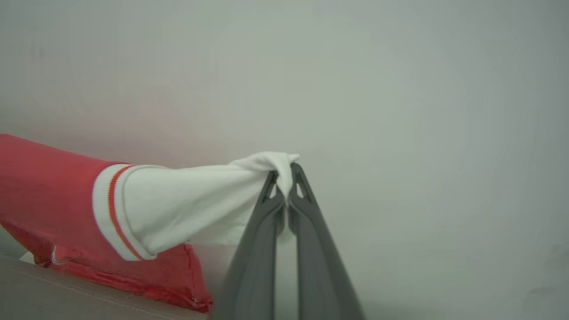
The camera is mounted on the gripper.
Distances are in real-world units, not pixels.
Can you estimate how far the point at <145, 50> is from the point at <266, 118>?
My estimate is 137 millimetres.

Does the point at <430, 177> lie farther from the camera than the point at <496, 30>? Yes or no?
yes

Tell me the distance from the viewpoint to the point at <214, 206>.
Close to 123 millimetres.

The point at <279, 139> is how far from the camera?
The depth is 242 millimetres.

does the point at <145, 50> exceed 90 millimetres in distance from the camera
Yes or no?
yes

The point at <266, 118> is how far from the camera?
Maybe 232 millimetres.

Estimate how far from the lens the point at <106, 100> is.
The camera is 238 millimetres from the point at <106, 100>.

Between the point at <496, 30> and the point at <279, 139>, how far is it?
It comes to 221 millimetres.

